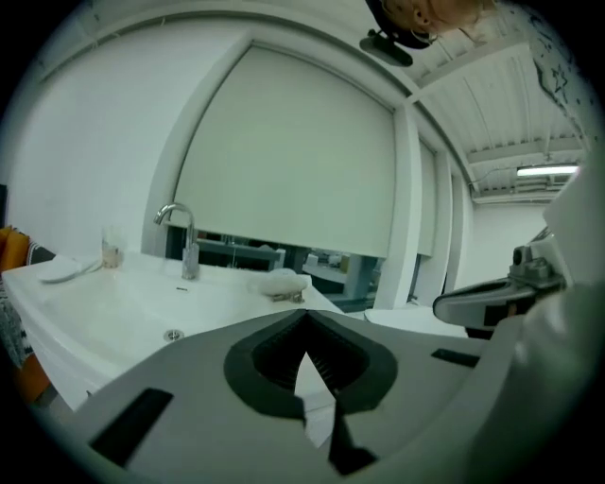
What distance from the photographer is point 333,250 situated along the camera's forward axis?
37.16 inches

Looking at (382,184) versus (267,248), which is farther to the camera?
(267,248)

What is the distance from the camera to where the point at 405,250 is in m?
1.011

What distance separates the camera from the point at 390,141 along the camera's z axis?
108.6 centimetres

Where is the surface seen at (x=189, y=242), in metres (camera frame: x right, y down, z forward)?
(-0.410, 0.003, 0.431)

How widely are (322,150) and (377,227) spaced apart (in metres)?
0.715

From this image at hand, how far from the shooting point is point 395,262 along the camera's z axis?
106.9 cm

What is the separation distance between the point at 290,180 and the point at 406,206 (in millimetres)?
974

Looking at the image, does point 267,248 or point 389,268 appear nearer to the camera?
point 389,268

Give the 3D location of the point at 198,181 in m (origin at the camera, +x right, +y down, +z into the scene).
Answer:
(-0.555, -0.317, 0.622)

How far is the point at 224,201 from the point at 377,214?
1083 millimetres

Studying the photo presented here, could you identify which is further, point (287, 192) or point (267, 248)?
point (267, 248)

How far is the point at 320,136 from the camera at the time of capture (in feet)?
2.743

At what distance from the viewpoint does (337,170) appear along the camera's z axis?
35.56 inches

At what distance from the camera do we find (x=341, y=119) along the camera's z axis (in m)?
0.880

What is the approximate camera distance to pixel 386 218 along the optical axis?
1.108 metres

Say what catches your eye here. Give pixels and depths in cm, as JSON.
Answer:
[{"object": "tap", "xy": [191, 259], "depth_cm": 41.1}]

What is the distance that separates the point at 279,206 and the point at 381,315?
92.9cm
